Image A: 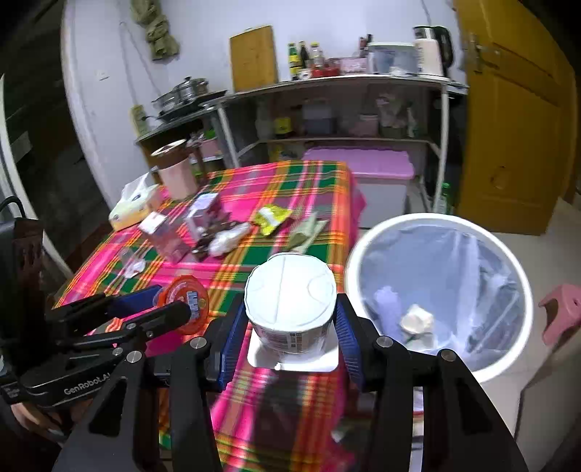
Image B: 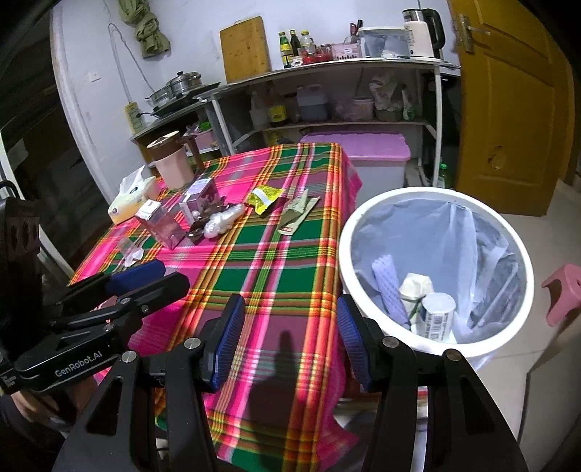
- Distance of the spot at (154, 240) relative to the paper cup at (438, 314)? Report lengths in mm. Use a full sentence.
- The 3D distance between the paper cup at (438, 314) and the spot at (154, 240) comes to 454 mm.
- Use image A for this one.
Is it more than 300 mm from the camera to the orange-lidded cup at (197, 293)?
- No.
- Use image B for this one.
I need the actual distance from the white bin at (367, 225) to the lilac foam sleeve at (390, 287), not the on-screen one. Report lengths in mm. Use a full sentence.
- Measured in 3D, the distance from the white bin at (367, 225) to the lilac foam sleeve at (390, 287) is 95 mm.
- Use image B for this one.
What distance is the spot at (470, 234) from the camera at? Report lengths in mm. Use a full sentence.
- The depth of the spot at (470, 234) is 245 mm.
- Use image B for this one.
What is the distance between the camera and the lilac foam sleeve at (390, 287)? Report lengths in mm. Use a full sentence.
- The range from the camera to the lilac foam sleeve at (390, 287) is 288 mm.
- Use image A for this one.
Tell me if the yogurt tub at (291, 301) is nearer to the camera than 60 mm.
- No.
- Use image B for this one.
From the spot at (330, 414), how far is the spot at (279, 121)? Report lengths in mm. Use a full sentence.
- The direct distance between the spot at (330, 414) and the spot at (279, 121) works out to 1337 mm.
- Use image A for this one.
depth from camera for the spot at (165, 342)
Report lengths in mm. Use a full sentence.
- The spot at (165, 342) is at a depth of 200 mm.
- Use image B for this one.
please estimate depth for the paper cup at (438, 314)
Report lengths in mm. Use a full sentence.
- From the lens, the paper cup at (438, 314) is about 217 mm away.
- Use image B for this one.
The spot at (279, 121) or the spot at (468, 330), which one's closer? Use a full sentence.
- Of the spot at (468, 330) and the spot at (279, 121), the lower depth value goes to the spot at (468, 330).
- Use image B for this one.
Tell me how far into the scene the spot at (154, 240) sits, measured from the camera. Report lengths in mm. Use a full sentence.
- Seen from the camera, the spot at (154, 240) lies at a depth of 354 mm.
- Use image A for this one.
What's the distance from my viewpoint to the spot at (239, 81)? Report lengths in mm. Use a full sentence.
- The distance between the lens and the spot at (239, 81) is 1113 mm.
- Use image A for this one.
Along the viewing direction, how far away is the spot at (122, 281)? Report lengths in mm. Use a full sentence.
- Seen from the camera, the spot at (122, 281) lies at a depth of 304 mm.
